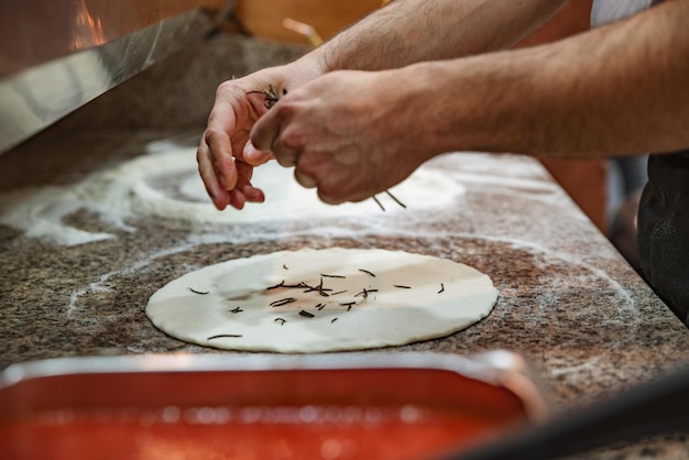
(1) How far does the camera sit from the round flattened dough @ (335, 320) (centimetres)? Number only.
Solution: 83.2
(2) How far does the camera sit from pixel (504, 284) (centimetres)? Number only.
Solution: 91.4
(3) How far does the camera sit from pixel (404, 305) (centimetres)? Number only.
Solution: 85.9
(4) How far does the camera sit from pixel (251, 215) (centimetres)? Number only.
Solution: 111.8
(5) How far does the camera sit from pixel (164, 321) (centimetres)? Number only.
Solution: 83.8
(6) Tell me how far it is between the round flattened dough @ (335, 320) and pixel (164, 321). Use centimetres. Number only.
Solution: 11.8
